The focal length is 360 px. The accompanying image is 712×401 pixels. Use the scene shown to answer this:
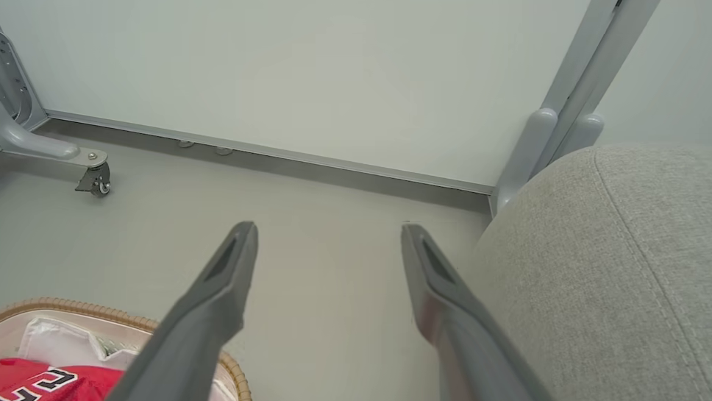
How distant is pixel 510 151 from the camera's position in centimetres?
61.8

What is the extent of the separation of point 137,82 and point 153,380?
2.341 ft

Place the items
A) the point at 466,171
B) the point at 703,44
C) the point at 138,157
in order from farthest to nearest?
the point at 138,157
the point at 466,171
the point at 703,44

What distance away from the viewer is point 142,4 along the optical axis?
0.528 meters

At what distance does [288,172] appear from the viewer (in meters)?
0.754

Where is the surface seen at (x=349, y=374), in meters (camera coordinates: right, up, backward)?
(-0.009, -0.227, -0.470)

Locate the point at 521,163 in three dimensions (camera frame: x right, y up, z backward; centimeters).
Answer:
(26.5, 5.9, -61.4)

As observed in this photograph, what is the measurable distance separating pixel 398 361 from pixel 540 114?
0.410 m

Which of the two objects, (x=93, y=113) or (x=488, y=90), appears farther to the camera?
(x=93, y=113)

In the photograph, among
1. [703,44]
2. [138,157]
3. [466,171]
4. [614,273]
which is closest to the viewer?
[614,273]

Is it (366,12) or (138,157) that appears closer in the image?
(366,12)

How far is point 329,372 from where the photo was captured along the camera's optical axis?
1.532ft

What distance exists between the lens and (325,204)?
69.5 centimetres

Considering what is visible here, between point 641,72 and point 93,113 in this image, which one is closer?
point 641,72

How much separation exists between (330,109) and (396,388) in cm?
42.8

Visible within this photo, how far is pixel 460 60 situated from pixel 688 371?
45.1 cm

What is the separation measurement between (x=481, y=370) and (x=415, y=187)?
2.313ft

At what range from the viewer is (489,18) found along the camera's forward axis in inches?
19.53

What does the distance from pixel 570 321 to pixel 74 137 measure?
3.157 feet

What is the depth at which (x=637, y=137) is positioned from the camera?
0.580 metres

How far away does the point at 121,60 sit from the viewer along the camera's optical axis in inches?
23.38

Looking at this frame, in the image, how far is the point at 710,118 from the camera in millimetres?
545

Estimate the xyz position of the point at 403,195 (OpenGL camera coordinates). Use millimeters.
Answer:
(94, 10, -741)
